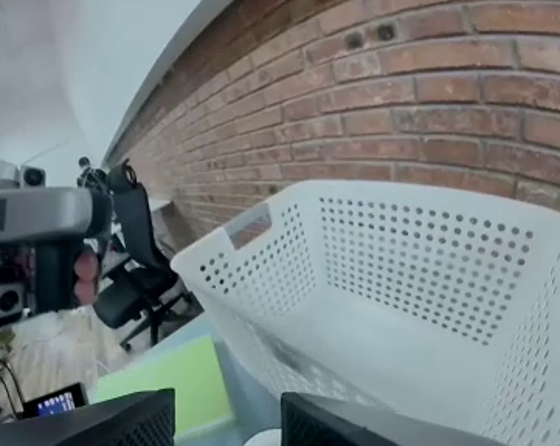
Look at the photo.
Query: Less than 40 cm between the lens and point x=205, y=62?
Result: No
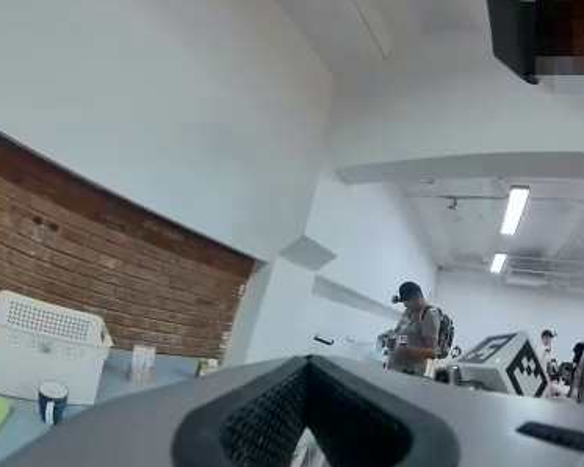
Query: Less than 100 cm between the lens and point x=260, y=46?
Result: No
